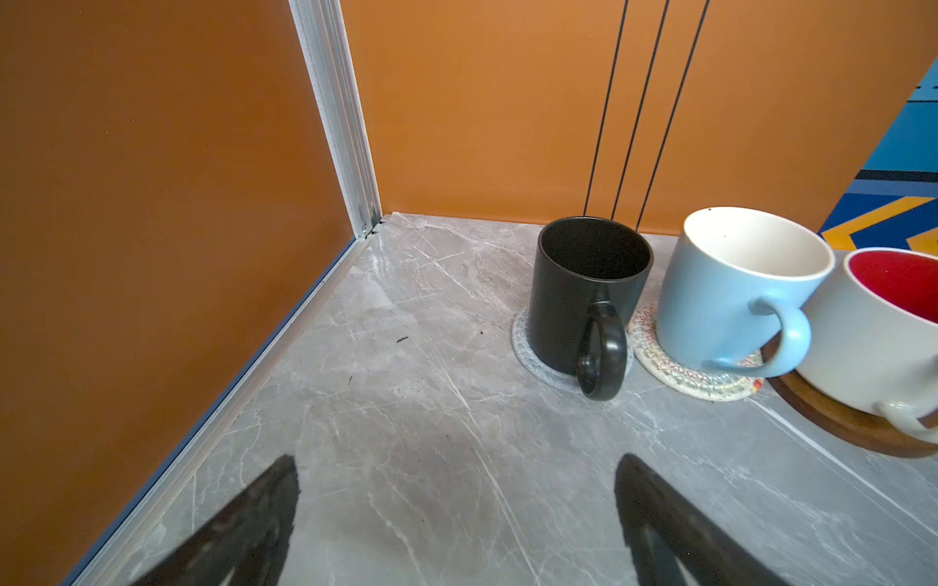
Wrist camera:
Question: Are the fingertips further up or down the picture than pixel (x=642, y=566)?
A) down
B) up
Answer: B

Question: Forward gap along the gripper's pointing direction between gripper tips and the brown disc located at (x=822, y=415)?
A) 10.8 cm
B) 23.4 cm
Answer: A

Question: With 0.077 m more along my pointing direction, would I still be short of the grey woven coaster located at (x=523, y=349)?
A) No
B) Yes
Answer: B

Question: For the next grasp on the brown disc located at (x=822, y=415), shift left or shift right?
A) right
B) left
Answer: A

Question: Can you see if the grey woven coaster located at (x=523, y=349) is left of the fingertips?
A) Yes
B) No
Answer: B

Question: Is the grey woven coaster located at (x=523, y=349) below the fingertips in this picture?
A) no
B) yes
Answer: A

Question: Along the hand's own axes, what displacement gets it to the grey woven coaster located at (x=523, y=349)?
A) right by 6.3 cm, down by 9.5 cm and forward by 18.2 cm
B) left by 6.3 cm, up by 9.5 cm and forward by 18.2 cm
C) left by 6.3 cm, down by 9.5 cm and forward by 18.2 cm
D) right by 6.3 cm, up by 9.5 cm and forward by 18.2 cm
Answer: A

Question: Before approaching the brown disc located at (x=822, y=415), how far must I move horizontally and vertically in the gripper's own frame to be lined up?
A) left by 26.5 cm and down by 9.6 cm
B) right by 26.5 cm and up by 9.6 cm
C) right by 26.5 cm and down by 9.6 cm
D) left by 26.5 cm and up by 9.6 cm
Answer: C

